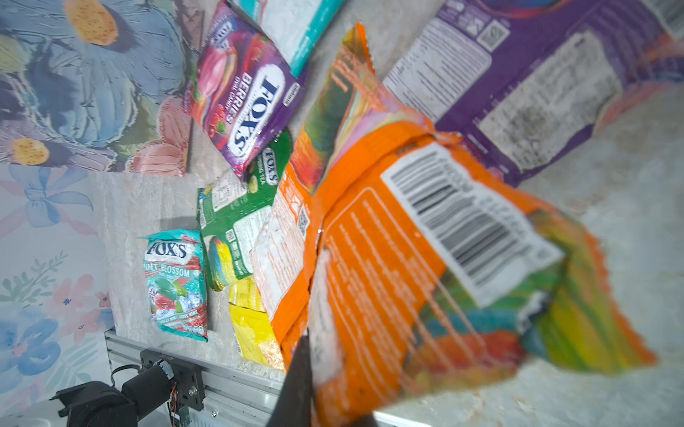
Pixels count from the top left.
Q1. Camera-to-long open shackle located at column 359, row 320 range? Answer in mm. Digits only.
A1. can't see any long open shackle

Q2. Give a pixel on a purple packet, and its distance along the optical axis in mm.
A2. column 537, row 85, 133 mm

